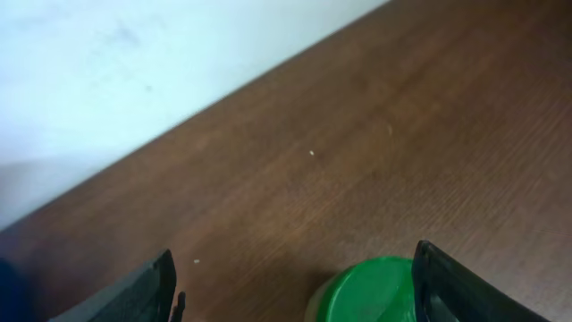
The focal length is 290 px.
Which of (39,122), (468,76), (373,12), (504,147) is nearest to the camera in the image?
(39,122)

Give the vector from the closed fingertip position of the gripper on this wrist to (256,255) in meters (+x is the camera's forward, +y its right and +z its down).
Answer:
(0.122, -0.021, 0.036)

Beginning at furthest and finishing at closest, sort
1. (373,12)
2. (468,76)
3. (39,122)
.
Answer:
(373,12)
(468,76)
(39,122)

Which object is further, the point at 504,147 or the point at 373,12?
the point at 373,12

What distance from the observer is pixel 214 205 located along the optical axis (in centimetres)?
23.4

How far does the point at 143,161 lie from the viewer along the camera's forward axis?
0.25 meters

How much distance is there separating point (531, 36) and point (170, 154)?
1.463 ft

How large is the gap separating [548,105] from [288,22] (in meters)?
0.28

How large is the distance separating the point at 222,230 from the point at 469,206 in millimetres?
206

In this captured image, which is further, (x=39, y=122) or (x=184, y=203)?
(x=184, y=203)

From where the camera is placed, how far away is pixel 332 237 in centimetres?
22.5

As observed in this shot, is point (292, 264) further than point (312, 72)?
No

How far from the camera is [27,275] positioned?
0.20 meters

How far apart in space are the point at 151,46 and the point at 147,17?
21 millimetres

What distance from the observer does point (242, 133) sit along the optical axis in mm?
268

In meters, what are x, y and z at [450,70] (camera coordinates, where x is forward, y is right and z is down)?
(0.321, 0.183, -0.102)

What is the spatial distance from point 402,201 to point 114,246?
9.02 inches

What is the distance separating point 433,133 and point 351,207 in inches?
4.59

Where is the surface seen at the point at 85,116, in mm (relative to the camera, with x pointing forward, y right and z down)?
(205, -144, -32)

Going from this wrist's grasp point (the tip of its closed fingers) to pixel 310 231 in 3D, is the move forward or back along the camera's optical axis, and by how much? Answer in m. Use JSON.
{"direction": "forward", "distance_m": 0.132}

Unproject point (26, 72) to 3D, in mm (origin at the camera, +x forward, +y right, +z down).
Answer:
(163, -148, -50)

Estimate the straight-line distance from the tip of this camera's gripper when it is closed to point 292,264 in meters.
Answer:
0.13

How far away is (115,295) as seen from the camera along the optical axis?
6.6 cm

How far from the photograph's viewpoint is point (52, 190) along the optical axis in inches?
8.92

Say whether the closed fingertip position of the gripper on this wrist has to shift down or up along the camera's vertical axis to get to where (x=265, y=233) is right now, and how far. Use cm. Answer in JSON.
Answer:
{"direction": "down", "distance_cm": 2.2}

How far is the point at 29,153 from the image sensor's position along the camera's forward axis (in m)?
0.20

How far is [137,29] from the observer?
0.617ft
